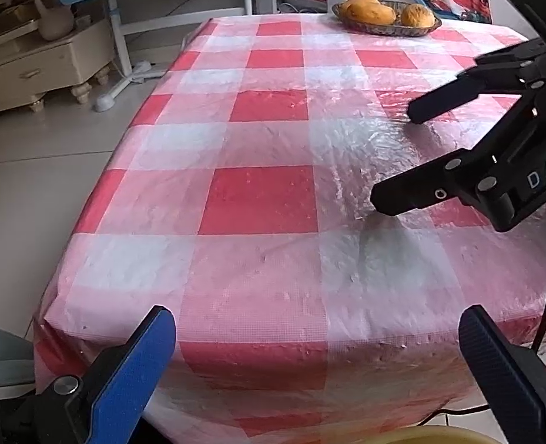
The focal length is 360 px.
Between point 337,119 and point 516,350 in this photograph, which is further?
point 337,119

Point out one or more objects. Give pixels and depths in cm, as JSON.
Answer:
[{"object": "checked tablecloth", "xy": [293, 155], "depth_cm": 20.9}]

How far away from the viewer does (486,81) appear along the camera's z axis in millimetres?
188

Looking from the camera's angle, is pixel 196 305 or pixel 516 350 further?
pixel 196 305

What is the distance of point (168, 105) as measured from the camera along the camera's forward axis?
267 millimetres

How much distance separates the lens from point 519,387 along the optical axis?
6.5 cm

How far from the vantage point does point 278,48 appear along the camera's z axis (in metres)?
0.36

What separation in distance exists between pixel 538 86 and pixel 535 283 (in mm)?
90

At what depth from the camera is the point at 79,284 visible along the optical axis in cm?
14.5

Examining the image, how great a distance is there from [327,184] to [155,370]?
4.98 inches

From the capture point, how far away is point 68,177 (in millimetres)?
1013

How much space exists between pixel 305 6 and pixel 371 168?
122.8 centimetres

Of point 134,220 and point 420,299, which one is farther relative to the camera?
point 134,220

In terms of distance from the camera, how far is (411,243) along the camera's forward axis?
0.502 feet

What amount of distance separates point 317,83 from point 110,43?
1.53 m

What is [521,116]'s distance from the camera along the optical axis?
4.78 inches

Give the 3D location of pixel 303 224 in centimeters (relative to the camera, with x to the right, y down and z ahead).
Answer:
(1.4, 0.1, 16.6)

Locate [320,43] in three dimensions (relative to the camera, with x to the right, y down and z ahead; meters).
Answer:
(0.050, -0.201, 0.373)
